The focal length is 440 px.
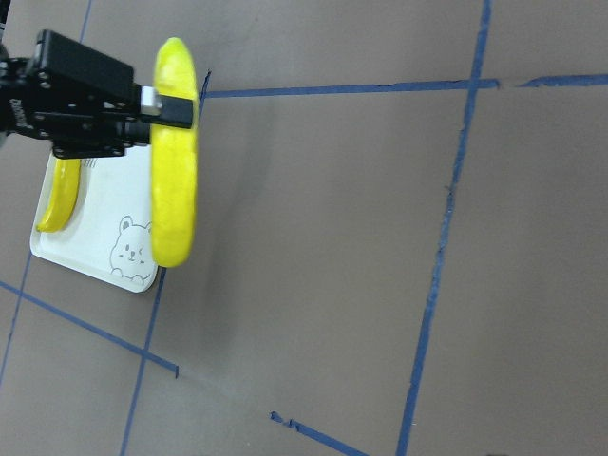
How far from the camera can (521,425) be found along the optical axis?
1.251 ft

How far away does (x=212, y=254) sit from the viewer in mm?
612

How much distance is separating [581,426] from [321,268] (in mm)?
283

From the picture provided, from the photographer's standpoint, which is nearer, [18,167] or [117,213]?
[117,213]

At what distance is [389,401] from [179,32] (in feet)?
2.112

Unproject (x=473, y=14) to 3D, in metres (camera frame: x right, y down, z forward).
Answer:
(0.177, -0.223, 0.461)

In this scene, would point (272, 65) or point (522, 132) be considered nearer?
point (522, 132)

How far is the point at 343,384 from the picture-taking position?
476mm

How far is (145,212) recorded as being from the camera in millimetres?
700

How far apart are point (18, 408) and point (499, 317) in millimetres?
859

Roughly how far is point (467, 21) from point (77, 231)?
70.8 cm

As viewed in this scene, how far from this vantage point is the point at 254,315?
55.6cm

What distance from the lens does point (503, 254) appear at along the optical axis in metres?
0.410

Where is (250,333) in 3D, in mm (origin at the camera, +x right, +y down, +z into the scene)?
(-69, 136, 555)

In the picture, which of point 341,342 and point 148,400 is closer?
point 341,342

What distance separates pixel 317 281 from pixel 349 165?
0.461 feet

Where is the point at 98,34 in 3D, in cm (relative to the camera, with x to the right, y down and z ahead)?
(-40.9, -38.0, 86.6)

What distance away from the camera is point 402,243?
46.5 centimetres

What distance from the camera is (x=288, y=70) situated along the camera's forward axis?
0.587 metres

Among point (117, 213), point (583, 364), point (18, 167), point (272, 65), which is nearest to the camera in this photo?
point (583, 364)

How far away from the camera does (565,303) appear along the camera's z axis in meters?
0.378

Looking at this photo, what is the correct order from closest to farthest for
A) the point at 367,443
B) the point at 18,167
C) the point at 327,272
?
the point at 367,443
the point at 327,272
the point at 18,167

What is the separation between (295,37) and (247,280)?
1.084 ft
